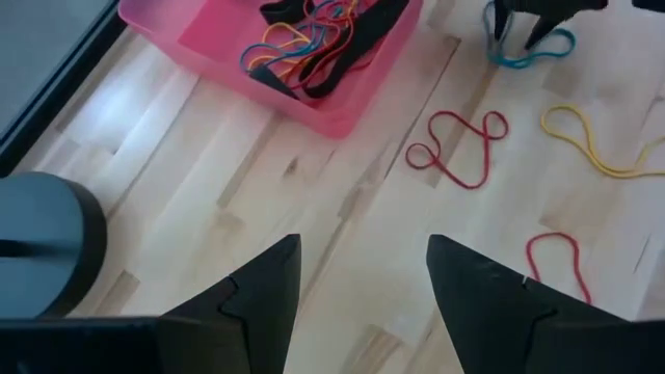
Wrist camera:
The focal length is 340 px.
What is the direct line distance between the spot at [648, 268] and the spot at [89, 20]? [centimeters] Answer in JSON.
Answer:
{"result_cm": 62.9}
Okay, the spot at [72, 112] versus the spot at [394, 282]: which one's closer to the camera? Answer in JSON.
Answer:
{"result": "spot at [394, 282]"}
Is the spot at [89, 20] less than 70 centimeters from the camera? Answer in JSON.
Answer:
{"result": true}
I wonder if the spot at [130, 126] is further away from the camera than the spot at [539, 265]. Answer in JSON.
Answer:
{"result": true}
